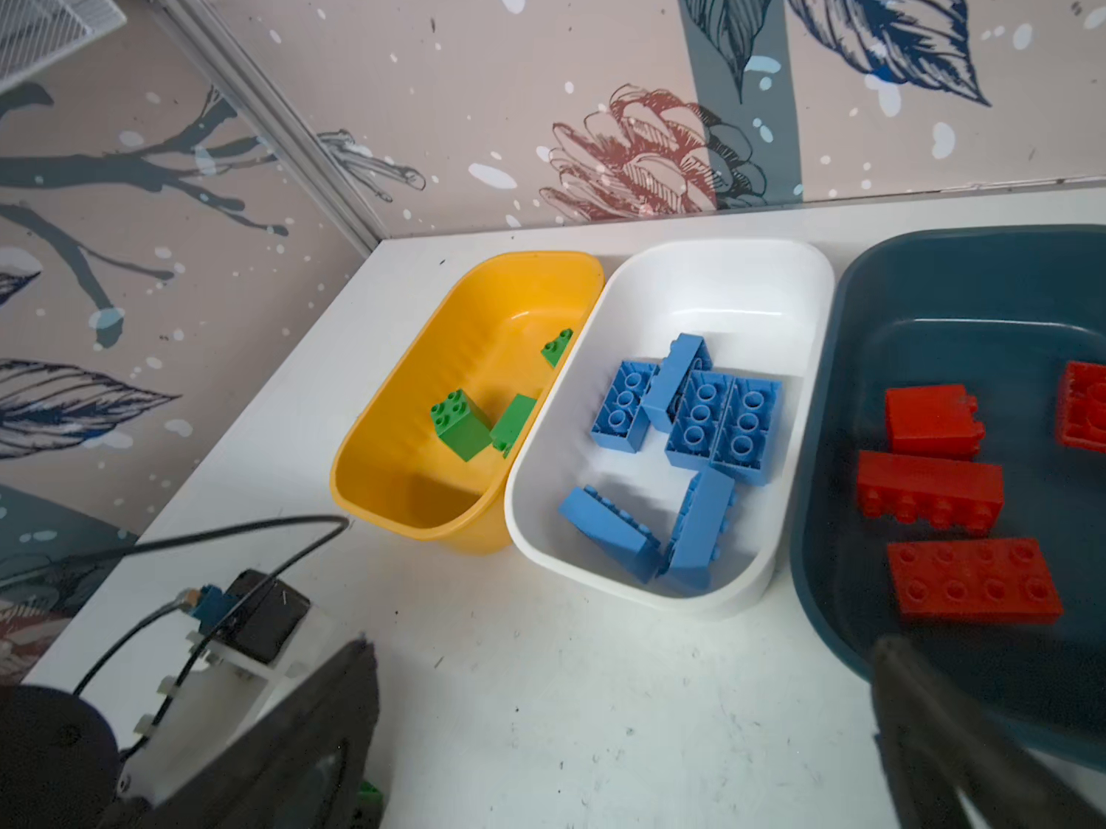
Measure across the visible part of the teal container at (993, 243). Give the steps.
Physical size ≈ 24.3 cm
Edge pixels: (1062, 225), (1062, 758)
Apparent size = 758 - 225 = 533 px
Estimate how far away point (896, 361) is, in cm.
32.9
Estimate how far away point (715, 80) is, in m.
0.446
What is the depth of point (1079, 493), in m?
0.251
